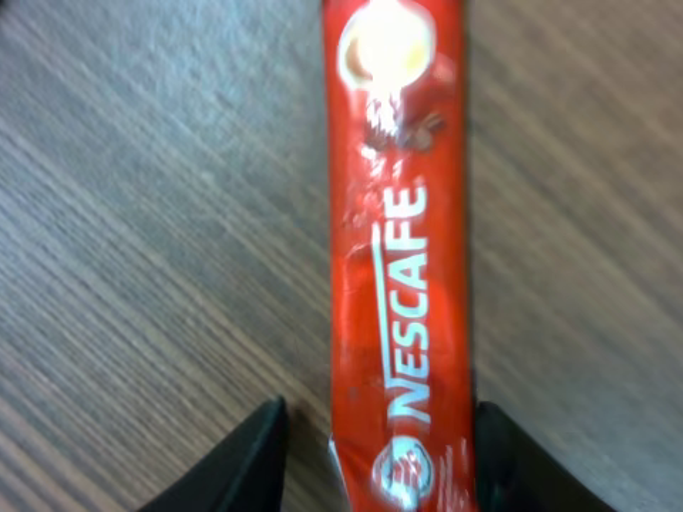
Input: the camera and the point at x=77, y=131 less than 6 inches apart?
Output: yes
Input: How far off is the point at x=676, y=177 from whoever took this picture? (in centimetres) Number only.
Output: 9.3
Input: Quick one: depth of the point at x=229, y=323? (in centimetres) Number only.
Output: 10.1
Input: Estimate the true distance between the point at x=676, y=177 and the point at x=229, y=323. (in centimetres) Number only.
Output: 10.1
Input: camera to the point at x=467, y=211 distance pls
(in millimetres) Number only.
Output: 97
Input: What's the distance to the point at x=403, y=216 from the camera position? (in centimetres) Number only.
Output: 8.6
